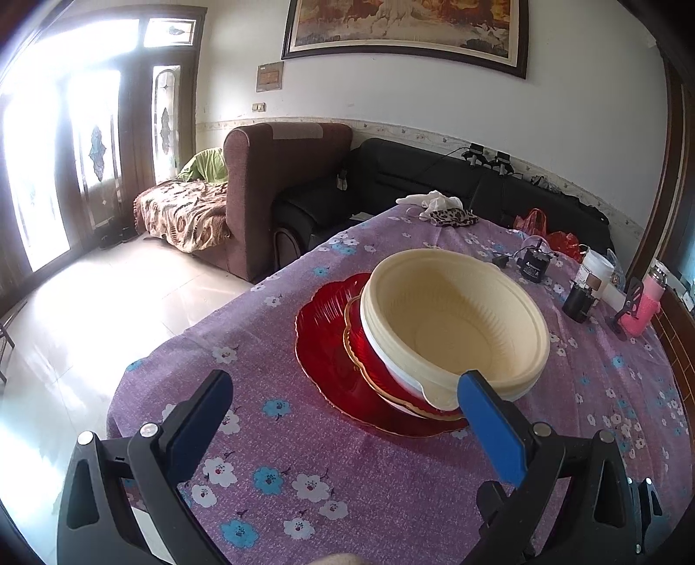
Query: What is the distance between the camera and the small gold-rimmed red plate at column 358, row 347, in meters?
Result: 0.184 meters
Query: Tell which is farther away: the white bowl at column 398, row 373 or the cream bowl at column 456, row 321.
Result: the cream bowl
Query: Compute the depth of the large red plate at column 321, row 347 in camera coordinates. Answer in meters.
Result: 0.225 meters
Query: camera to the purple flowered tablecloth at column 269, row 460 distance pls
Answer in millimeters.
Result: 162 millimeters
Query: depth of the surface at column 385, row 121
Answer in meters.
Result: 1.593 meters
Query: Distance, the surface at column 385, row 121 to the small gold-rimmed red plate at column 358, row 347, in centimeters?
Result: 190.5 centimeters
